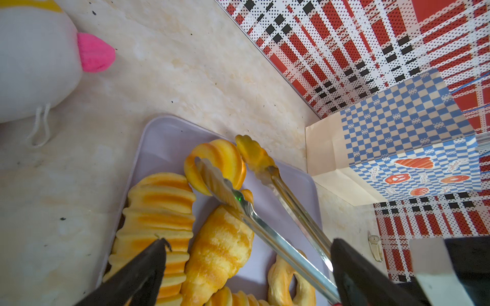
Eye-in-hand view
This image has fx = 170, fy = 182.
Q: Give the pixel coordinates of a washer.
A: The camera can't see the washer from here.
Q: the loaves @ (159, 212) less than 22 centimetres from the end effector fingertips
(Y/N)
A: Y.
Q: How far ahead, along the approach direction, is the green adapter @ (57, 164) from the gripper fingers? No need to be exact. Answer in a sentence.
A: I'd need a view that shows the green adapter, and this one doesn't.
